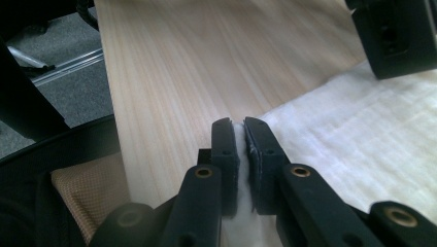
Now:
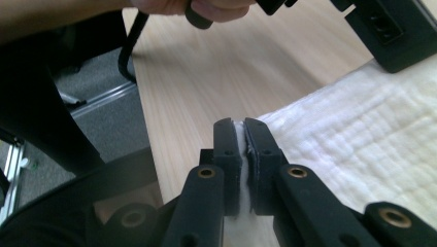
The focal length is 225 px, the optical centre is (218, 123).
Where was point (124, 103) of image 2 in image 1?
[98, 70]
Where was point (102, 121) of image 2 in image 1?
[74, 89]
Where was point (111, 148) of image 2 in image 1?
[84, 118]
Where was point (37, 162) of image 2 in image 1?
[1, 131]
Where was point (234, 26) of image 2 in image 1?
out of view
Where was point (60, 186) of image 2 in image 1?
[14, 154]
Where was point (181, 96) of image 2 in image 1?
[153, 41]
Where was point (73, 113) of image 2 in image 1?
[40, 79]
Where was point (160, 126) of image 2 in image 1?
[124, 75]
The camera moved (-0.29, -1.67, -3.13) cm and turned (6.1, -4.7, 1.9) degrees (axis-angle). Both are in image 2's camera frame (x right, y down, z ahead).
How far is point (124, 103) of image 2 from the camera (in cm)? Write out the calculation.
In image 1: (98, 70)
Lens distortion: small
Corrected for the turn = (98, 70) rotated by (-6.1, 4.7, -1.9) degrees = (121, 100)
Parallax in x = 121 − 124 = -3 px, too small to triangulate
Depth by eye ≈ 118.8 cm
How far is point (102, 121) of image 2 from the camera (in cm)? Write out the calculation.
In image 1: (74, 89)
Lens distortion: small
Corrected for the turn = (74, 89) rotated by (-6.1, 4.7, -1.9) degrees = (99, 118)
Parallax in x = 99 − 102 = -3 px, too small to triangulate
Depth by eye ≈ 114.5 cm
